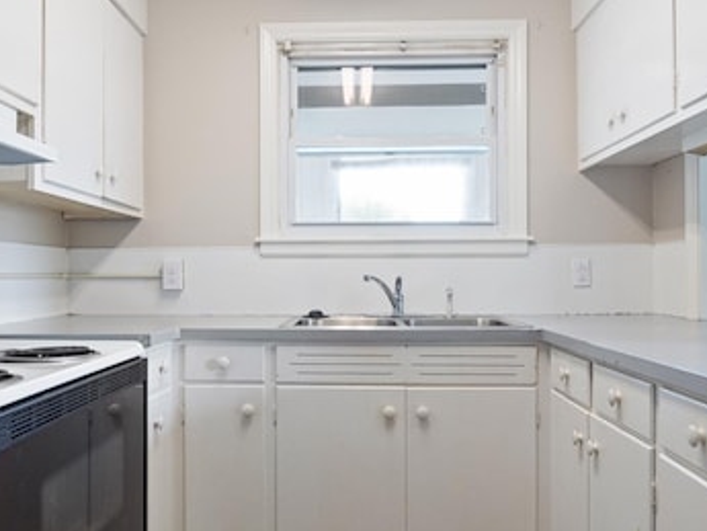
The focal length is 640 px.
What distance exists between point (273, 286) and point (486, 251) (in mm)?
882

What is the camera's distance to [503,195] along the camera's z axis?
267 cm

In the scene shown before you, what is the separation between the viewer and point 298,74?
9.06 feet

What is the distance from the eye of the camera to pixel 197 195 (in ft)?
8.71

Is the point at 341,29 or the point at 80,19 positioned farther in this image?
the point at 341,29

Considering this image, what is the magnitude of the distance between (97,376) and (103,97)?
3.95 feet

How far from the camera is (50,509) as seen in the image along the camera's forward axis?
47.0 inches

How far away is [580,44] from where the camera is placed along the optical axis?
101 inches

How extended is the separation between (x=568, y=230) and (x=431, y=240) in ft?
1.84

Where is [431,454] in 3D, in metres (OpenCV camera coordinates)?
(0.25, 0.60, 2.02)

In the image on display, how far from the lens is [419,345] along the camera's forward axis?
6.64 feet

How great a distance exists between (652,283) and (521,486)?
1087 millimetres

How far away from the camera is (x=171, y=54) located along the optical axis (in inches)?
105

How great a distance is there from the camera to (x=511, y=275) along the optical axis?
2.62 metres

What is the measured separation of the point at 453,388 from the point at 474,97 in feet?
4.39

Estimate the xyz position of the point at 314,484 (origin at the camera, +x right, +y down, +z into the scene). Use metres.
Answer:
(-0.12, 0.70, 2.02)

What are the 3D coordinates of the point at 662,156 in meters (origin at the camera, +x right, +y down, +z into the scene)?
(1.14, -0.40, 2.39)

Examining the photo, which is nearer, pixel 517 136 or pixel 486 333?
pixel 486 333

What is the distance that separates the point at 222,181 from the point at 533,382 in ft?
4.81

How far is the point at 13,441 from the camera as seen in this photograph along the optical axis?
106 centimetres

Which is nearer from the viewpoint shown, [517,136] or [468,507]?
[468,507]
